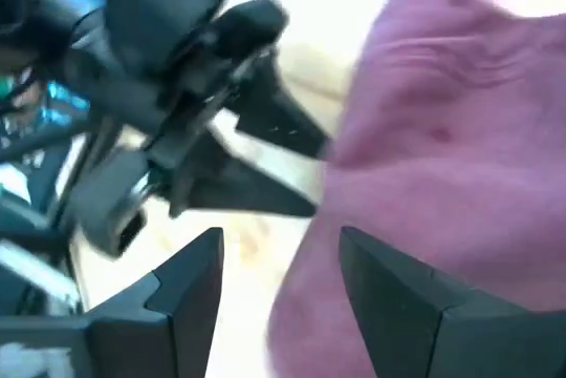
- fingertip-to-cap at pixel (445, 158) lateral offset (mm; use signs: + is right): 80
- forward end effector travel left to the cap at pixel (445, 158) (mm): 59
